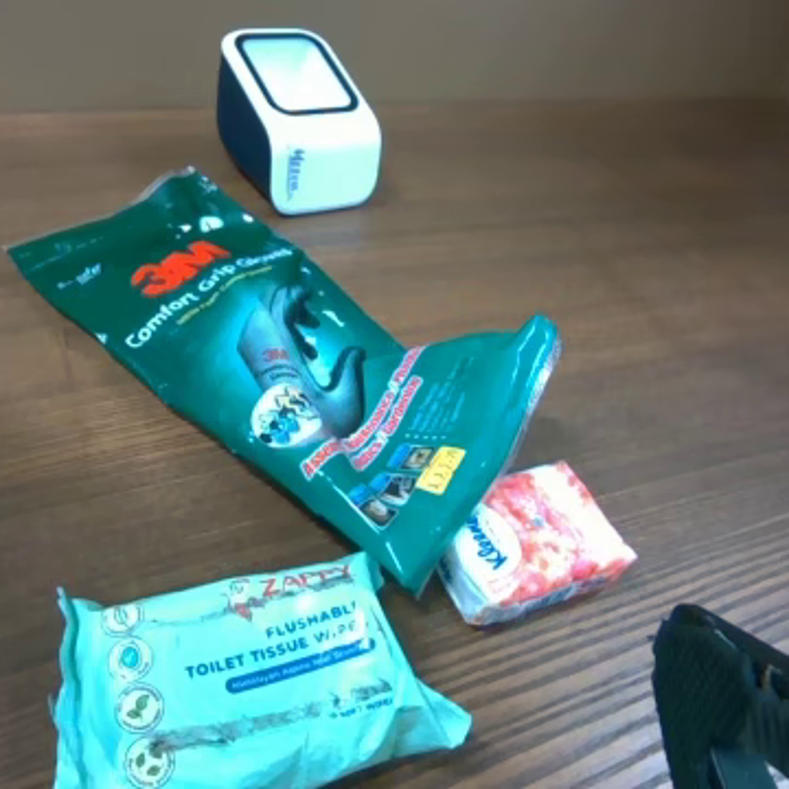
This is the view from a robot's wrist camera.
Question: What planar nudge makes the fingers point straight at the green packet at (242,687)?
A: left by 1 centimeter; up by 11 centimeters
B: left by 1 centimeter; down by 11 centimeters
Answer: B

Question: Still short of the green packet at (242,687) after the jaws advance 14 centimeters straight ahead?
A: No
B: Yes
Answer: A

